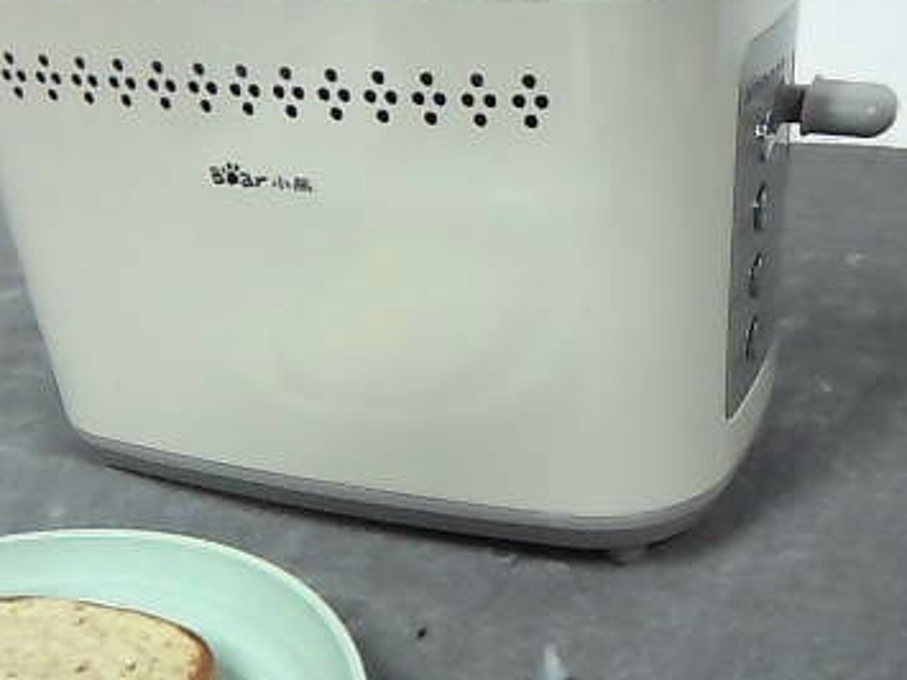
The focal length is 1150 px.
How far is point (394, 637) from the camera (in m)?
0.341
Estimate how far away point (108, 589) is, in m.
0.341
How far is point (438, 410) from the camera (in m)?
0.342
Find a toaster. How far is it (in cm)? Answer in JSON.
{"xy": [394, 198], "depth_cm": 30.7}
